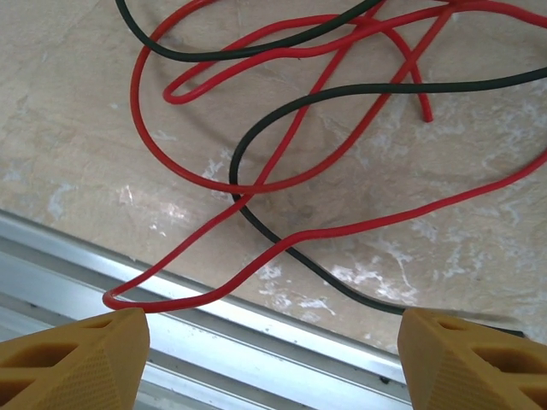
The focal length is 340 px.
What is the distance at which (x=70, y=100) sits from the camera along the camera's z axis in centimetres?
14.6

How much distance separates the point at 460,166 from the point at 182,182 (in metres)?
0.12

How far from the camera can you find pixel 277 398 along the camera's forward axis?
6.50 inches

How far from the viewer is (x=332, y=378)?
6.23 inches

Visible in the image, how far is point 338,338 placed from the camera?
0.15m

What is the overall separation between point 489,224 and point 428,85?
2.46 inches

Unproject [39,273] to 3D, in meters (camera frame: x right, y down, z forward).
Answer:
(-0.114, 0.035, 0.164)

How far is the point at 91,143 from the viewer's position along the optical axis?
0.489 ft

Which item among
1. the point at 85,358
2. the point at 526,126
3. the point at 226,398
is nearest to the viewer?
the point at 85,358

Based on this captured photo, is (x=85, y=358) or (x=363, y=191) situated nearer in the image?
(x=85, y=358)

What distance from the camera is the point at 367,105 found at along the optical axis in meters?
0.13

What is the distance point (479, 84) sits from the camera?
0.13 meters

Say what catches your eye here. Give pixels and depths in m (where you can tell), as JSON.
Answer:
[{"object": "rail", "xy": [223, 346], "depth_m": 0.161}, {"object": "cables", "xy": [257, 183]}]

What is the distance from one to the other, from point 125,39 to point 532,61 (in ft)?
0.53

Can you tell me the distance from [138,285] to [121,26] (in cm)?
11.5

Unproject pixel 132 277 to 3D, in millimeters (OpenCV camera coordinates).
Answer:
(-66, 35, 159)

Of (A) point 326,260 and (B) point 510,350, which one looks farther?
(A) point 326,260

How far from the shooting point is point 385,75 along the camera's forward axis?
0.432ft
